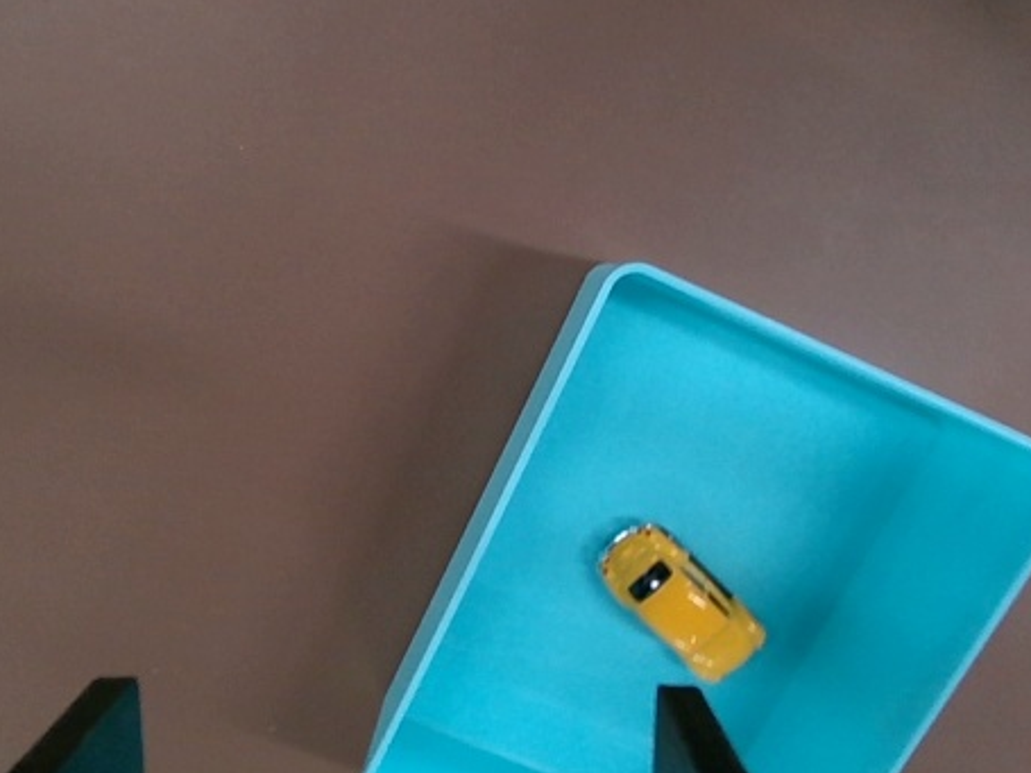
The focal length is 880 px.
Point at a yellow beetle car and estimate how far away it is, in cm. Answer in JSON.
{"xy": [655, 579], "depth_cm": 47.7}
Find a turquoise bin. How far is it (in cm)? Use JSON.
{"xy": [878, 517], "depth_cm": 49.6}
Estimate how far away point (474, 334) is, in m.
0.48
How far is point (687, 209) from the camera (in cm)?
46.2
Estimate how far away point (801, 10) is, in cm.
43.9
